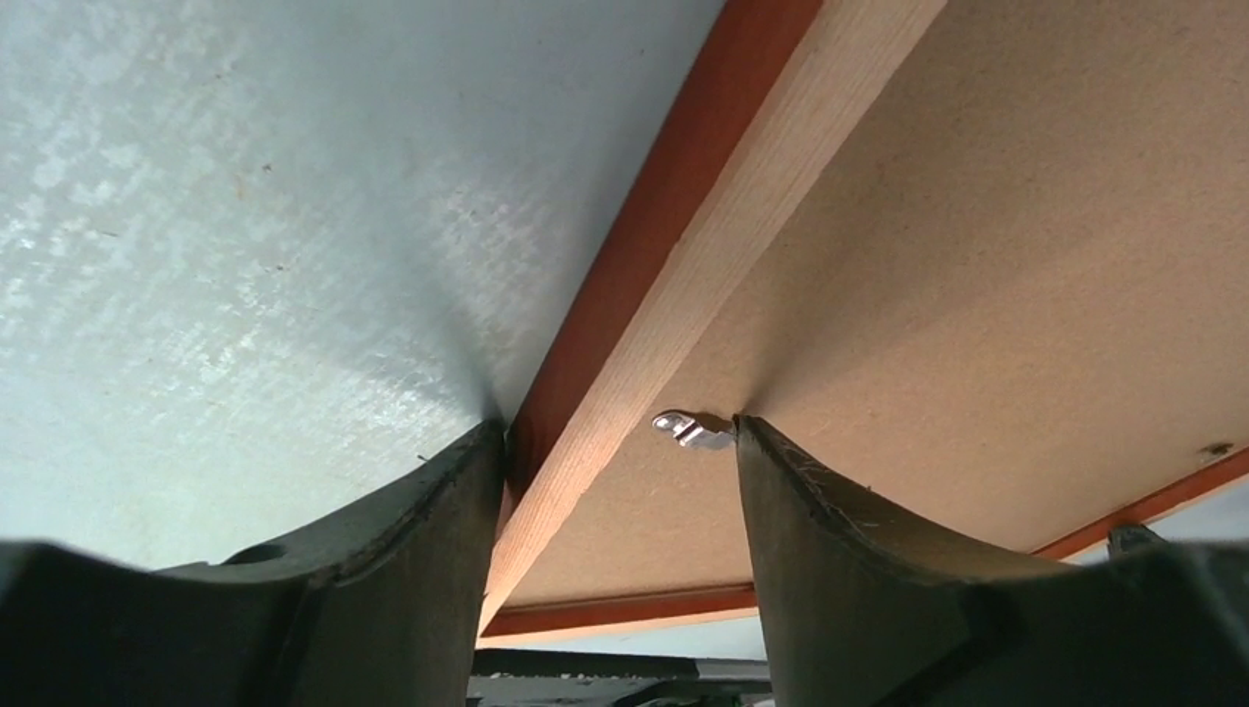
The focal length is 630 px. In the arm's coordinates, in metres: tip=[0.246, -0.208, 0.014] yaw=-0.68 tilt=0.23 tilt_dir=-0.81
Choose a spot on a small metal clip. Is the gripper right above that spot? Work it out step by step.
Small metal clip: at (700, 430)
Spot straight below the gripper: (621, 431)
Gap right in the image ≈ 0.019 m
Gap up in the image ≈ -0.003 m
Image right, in the arm's axes = (cos(yaw), sin(yaw)) = (cos(-0.68), sin(-0.68)) = (0.778, -0.629)
Image up, in the arm's axes = (-sin(yaw), cos(yaw)) = (0.629, 0.778)
Move = gap right × image right + gap up × image up = 0.019 × (0.778, -0.629) + (-0.003) × (0.629, 0.778) = (0.013, -0.014) m
New position = tip + move = (0.246, -0.208) + (0.013, -0.014) = (0.259, -0.222) m
Length of the move = √(0.013² + (-0.014)²) = 0.019 m
Lined up (within 0.02 m)? 0.019 < 0.02, so yes
